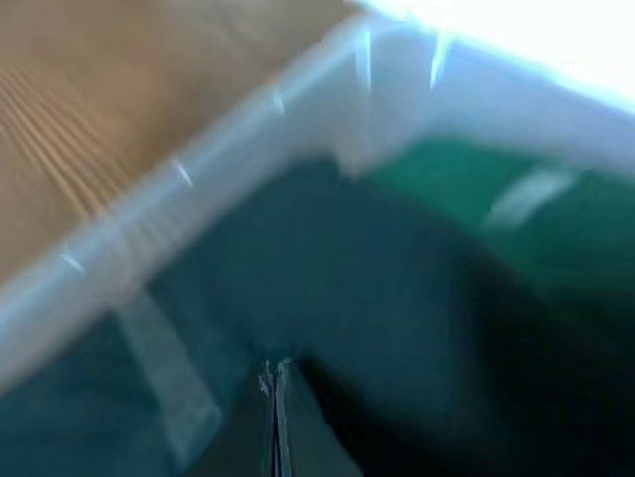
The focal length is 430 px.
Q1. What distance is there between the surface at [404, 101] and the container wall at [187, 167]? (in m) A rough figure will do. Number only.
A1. 0.12

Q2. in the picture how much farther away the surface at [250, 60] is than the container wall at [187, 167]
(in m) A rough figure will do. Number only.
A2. 0.25

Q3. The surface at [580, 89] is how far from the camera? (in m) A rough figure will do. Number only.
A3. 0.18

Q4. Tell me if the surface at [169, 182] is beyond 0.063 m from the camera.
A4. Yes

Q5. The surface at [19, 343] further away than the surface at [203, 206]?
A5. No

